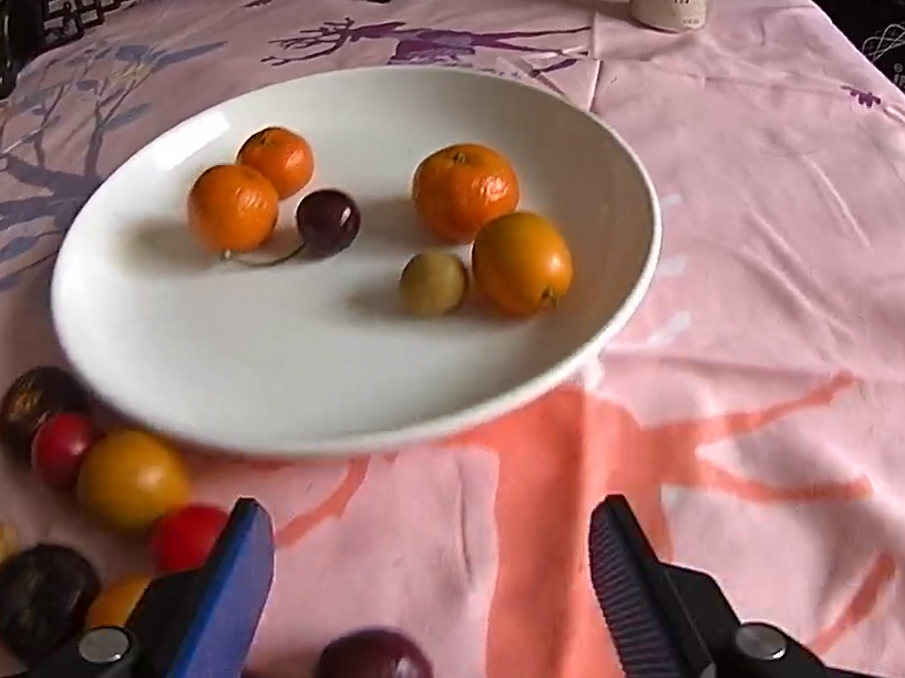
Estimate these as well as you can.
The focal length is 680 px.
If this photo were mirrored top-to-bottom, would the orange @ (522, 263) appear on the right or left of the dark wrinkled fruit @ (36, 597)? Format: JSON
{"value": "right"}

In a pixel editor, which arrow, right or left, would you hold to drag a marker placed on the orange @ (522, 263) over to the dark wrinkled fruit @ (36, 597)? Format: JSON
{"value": "left"}

